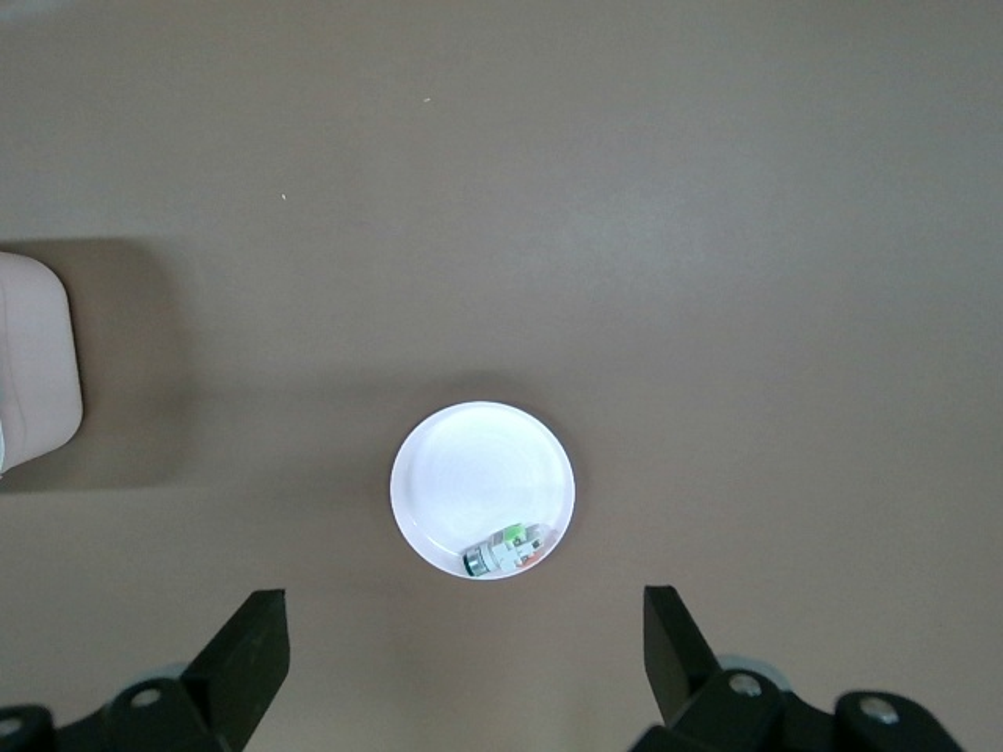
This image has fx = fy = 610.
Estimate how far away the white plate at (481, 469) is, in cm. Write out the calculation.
True span ≈ 18.2 cm
Edge pixels: (419, 553), (544, 428)
Span in the image = √((544 - 419)² + (553 - 428)²) = 177 px
Distance = focal length · true span / span in the image = 610 · 18.2 / 177 = 62.7 cm
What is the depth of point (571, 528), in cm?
62.5
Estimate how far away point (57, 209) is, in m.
0.599
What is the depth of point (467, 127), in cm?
57.4
